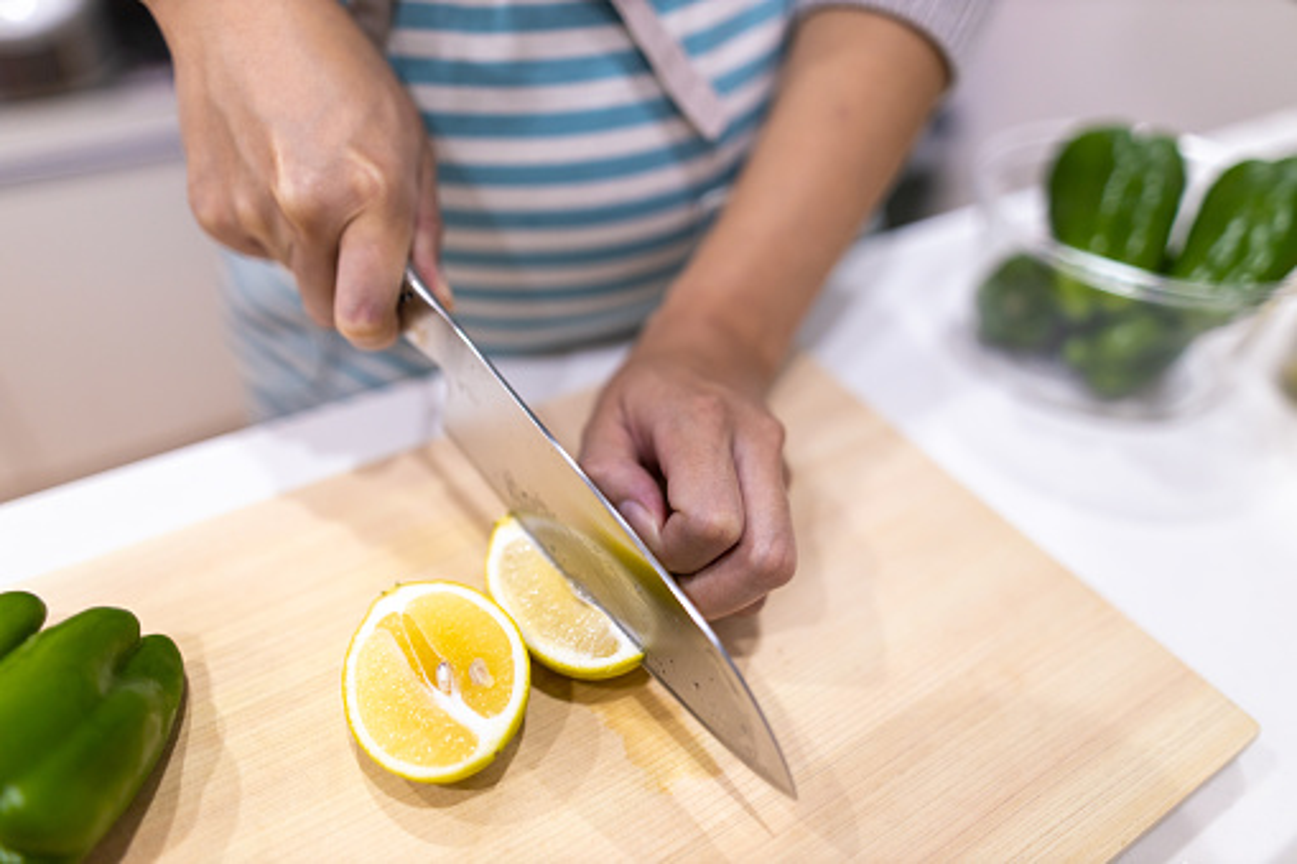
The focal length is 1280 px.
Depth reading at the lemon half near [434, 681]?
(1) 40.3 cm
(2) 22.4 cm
(1)

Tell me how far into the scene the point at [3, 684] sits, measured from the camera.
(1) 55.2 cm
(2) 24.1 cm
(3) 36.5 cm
(3)

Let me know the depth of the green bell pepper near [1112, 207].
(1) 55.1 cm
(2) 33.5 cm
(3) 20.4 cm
(1)

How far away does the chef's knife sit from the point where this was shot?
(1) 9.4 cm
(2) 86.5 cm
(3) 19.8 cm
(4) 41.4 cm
(4)

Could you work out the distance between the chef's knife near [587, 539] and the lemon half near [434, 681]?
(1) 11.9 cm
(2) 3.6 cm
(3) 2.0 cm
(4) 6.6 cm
(4)

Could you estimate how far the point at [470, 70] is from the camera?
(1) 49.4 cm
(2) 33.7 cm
(1)

